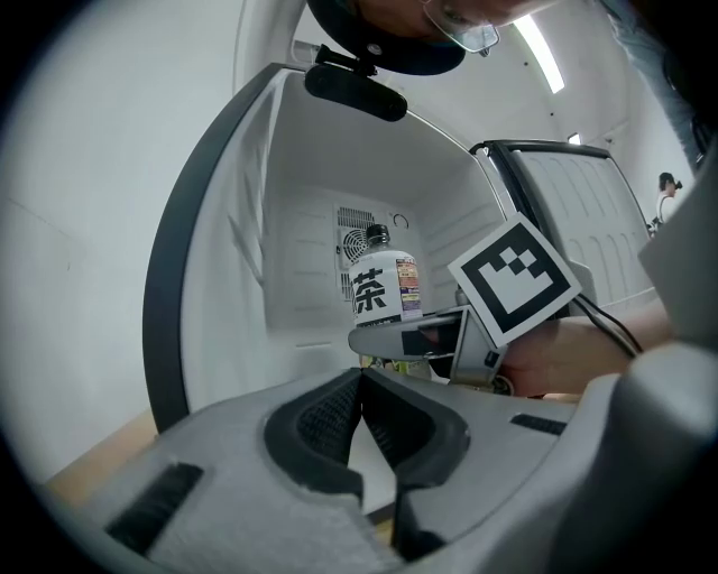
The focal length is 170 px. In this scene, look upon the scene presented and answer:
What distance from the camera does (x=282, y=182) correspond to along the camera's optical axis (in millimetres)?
286

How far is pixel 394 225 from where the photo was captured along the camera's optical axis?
0.38m

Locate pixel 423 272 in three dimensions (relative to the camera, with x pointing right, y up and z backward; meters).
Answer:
(0.152, 0.030, -0.384)

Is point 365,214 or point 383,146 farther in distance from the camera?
point 365,214

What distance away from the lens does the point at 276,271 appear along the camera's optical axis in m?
0.26

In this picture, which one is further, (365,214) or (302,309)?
(365,214)

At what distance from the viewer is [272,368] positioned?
239mm

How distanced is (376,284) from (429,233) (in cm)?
28.6

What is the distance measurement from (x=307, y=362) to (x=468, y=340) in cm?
24.5

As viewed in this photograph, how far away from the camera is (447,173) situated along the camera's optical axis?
0.30 meters

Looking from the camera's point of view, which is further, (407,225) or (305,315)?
(407,225)

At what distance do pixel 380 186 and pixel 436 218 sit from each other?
0.14 meters

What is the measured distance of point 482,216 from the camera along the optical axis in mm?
255

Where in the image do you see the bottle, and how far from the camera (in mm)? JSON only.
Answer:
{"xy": [384, 290], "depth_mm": 159}

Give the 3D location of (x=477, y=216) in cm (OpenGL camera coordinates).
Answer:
(22.0, 12.8, -26.5)

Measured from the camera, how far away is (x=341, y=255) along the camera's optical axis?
312 millimetres

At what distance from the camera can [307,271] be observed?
284mm
